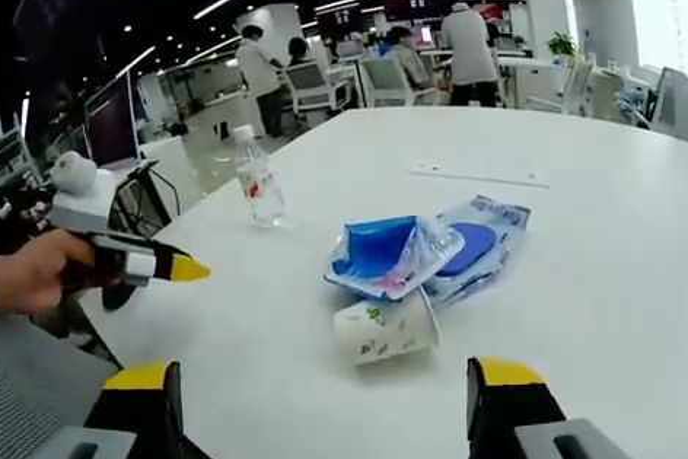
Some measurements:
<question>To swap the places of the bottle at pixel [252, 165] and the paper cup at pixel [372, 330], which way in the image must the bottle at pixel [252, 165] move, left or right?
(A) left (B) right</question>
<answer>B</answer>
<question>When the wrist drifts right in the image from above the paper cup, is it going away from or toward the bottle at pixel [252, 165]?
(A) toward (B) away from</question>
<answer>B</answer>
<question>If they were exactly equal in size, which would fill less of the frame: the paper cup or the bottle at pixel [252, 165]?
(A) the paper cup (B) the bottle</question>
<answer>B</answer>
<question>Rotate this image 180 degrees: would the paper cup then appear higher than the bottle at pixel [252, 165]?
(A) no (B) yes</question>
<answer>B</answer>
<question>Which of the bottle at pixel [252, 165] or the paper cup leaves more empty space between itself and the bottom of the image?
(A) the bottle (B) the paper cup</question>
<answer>A</answer>
